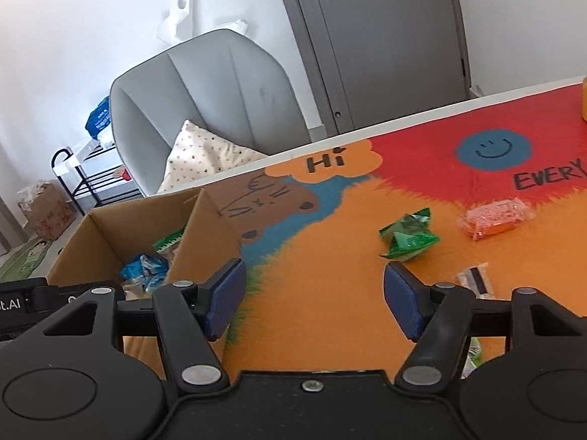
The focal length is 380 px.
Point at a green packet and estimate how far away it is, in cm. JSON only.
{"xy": [409, 236], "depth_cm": 30.3}
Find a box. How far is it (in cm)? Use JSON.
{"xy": [46, 209], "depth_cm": 206.1}
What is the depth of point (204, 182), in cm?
56.0
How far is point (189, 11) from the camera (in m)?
1.613
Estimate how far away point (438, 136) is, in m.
0.477
